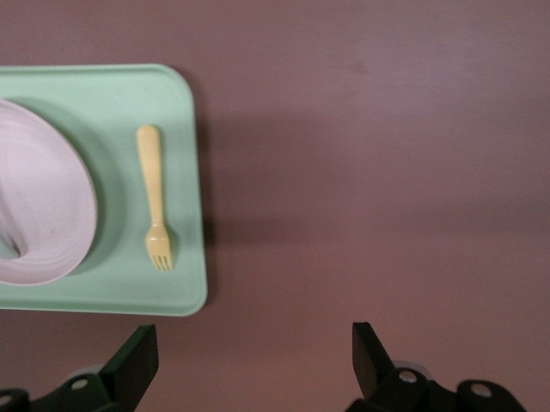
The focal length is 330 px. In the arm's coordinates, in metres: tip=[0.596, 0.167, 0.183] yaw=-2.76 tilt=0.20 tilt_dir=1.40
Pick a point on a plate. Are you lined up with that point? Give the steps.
Plate: pixel (43, 215)
Spot straight below the gripper: (283, 214)
Error right in the picture ≈ -0.263 m
Error up in the picture ≈ -0.002 m
Picture right, in the arm's axes = (cos(yaw), sin(yaw)) = (cos(-2.76), sin(-2.76)) = (-0.928, -0.372)
Picture up, in the arm's axes = (-sin(yaw), cos(yaw)) = (0.372, -0.928)
Move = error right · picture right + error up · picture up = -0.263 · (-0.928, -0.372) + (-0.002) · (0.372, -0.928) = (0.243, 0.100) m
New position = tip + move = (0.596, 0.167) + (0.243, 0.100) = (0.839, 0.267) m
Length of the move = √(0.243² + 0.100²) = 0.263 m
Lined up (within 0.02 m)? 0.263 ≥ 0.02, so no
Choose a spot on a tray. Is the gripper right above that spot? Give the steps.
Tray: pixel (180, 103)
Spot straight below the gripper: (283, 214)
Error right in the picture ≈ -0.096 m
Error up in the picture ≈ 0.111 m
Picture right, in the arm's axes = (cos(yaw), sin(yaw)) = (cos(-2.76), sin(-2.76)) = (-0.928, -0.372)
Picture up, in the arm's axes = (-sin(yaw), cos(yaw)) = (0.372, -0.928)
Move = error right · picture right + error up · picture up = -0.096 · (-0.928, -0.372) + 0.111 · (0.372, -0.928) = (0.130, -0.067) m
New position = tip + move = (0.596, 0.167) + (0.130, -0.067) = (0.726, 0.100) m
Length of the move = √(0.130² + (-0.067)²) = 0.146 m
Lined up (within 0.02 m)? 0.146 ≥ 0.02, so no
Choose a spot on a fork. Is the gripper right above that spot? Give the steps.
Fork: pixel (155, 198)
Spot straight below the gripper: (283, 214)
Error right in the picture ≈ -0.131 m
Error up in the picture ≈ 0.018 m
Picture right, in the arm's axes = (cos(yaw), sin(yaw)) = (cos(-2.76), sin(-2.76)) = (-0.928, -0.372)
Picture up, in the arm's axes = (-sin(yaw), cos(yaw)) = (0.372, -0.928)
Move = error right · picture right + error up · picture up = -0.131 · (-0.928, -0.372) + 0.018 · (0.372, -0.928) = (0.128, 0.032) m
New position = tip + move = (0.596, 0.167) + (0.128, 0.032) = (0.724, 0.199) m
Length of the move = √(0.128² + 0.032²) = 0.132 m
Lined up (within 0.02 m)? 0.132 ≥ 0.02, so no
